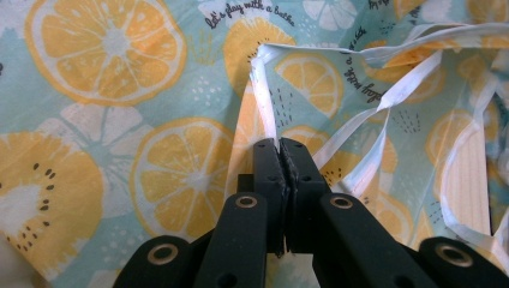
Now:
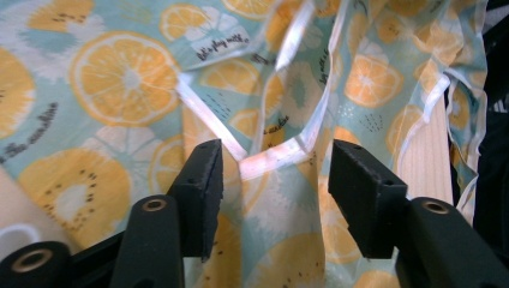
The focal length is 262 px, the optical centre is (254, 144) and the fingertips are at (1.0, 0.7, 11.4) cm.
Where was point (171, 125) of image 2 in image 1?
[166, 107]
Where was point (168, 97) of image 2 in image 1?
[165, 71]
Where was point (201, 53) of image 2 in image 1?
[210, 18]
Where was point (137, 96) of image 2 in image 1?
[122, 66]
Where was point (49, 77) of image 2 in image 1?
out of view
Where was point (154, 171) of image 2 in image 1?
[138, 170]
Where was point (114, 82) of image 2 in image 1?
[91, 43]
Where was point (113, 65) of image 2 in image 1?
[91, 19]
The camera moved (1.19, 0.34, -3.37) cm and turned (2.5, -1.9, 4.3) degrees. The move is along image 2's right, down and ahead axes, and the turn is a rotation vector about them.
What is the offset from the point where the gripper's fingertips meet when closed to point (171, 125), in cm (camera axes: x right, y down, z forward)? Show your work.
Same point in image 1: (166, 107)
Lens distortion: small
Without the rotation = (166, 107) rotated by (-2.5, 1.9, -4.3) degrees = (174, 125)
Disparity in x = 174 - 171 = 3 px, too small to triangulate
Estimated depth ~ 13.8 cm
Right of the camera = (x - centre x) * depth / focal length = (171 - 254) * 13.8 / 262 = -4.4 cm
Down from the camera = (y - centre y) * depth / focal length = (125 - 144) * 13.8 / 262 = -1.0 cm
Offset = (right, down, depth) - fingertips = (-4.4, -1.0, 13.8) - (1.0, 0.7, 11.4) = (-5.4, -1.7, 2.4) cm
Would the fingertips close on that exact spot? no
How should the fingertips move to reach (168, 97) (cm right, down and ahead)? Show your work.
Same point in image 1: (165, 71)
Lens distortion: small
Without the rotation = (165, 71) rotated by (-2.5, 1.9, -4.3) degrees = (171, 90)
Disparity in y = 90 - 97 = -7 px, too small to triangulate
Estimated depth ~ 14.1 cm
Right of the camera = (x - centre x) * depth / focal length = (168 - 254) * 14.1 / 262 = -4.6 cm
Down from the camera = (y - centre y) * depth / focal length = (97 - 144) * 14.1 / 262 = -2.5 cm
Offset = (right, down, depth) - fingertips = (-4.6, -2.5, 14.1) - (1.0, 0.7, 11.4) = (-5.6, -3.2, 2.7) cm
Would the fingertips close on that exact spot? no
